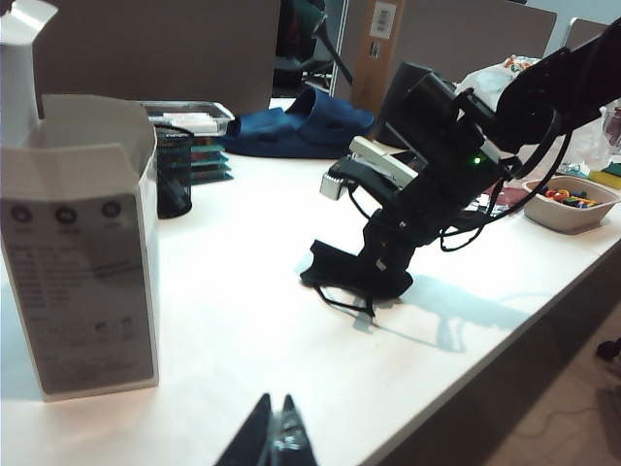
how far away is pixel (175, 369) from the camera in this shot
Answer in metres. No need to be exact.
Estimated at 0.36 m.
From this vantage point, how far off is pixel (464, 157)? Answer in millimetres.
About 393 mm.
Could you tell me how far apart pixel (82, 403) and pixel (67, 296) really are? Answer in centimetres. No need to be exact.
Looks like 9 cm.
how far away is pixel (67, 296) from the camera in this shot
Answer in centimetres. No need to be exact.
Maybe 28 cm.
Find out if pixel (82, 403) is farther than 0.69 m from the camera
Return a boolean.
false
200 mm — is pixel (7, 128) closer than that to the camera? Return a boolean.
false
